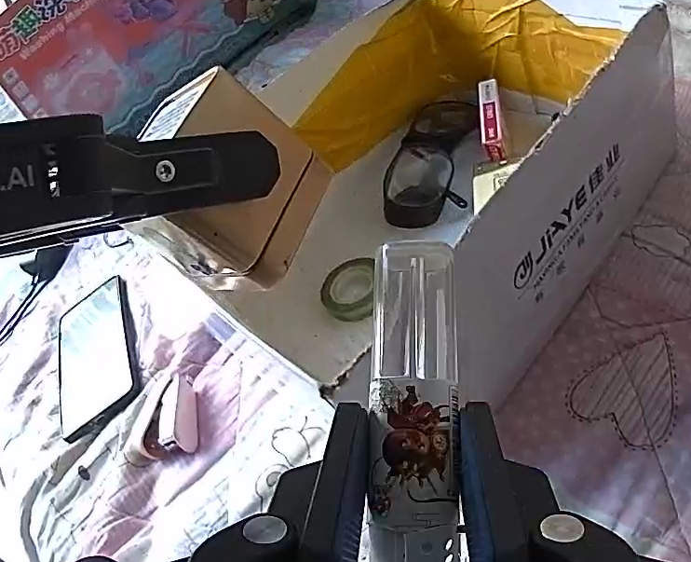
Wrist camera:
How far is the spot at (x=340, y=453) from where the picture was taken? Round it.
10 centimetres.
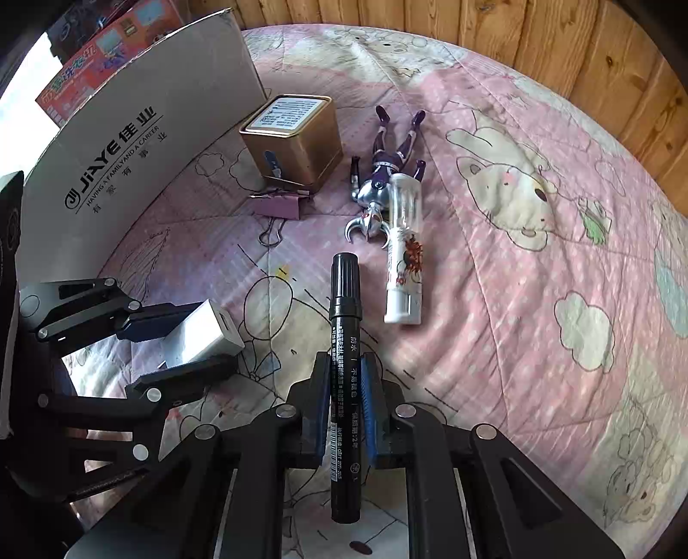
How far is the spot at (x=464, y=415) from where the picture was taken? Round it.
11 centimetres.
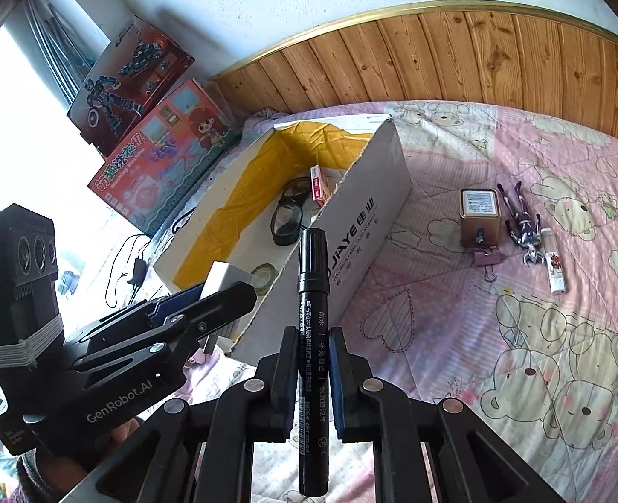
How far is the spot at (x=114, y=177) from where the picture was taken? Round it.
60 centimetres.
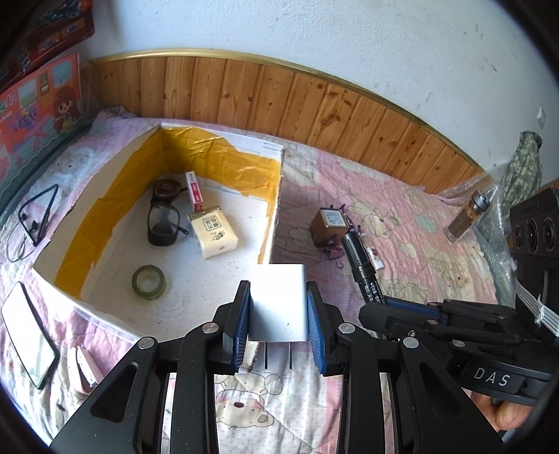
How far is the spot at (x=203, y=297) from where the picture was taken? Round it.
26 centimetres.
